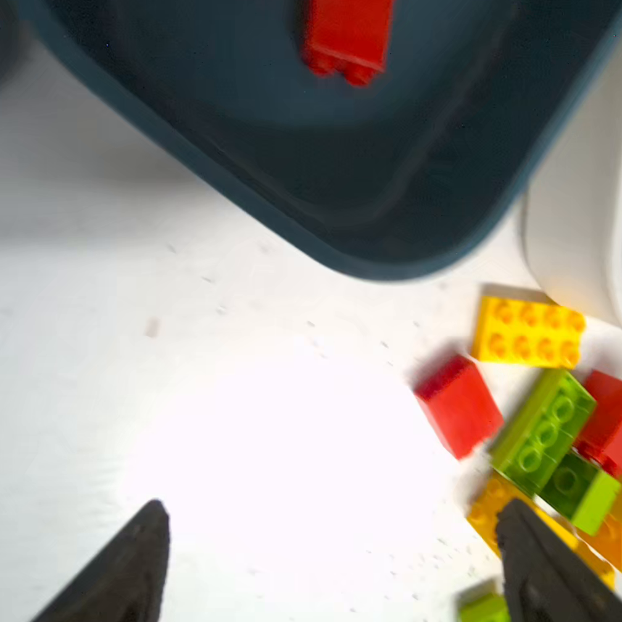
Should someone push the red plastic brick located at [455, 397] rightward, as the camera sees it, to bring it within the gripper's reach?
no
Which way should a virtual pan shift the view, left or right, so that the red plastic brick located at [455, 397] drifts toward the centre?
right
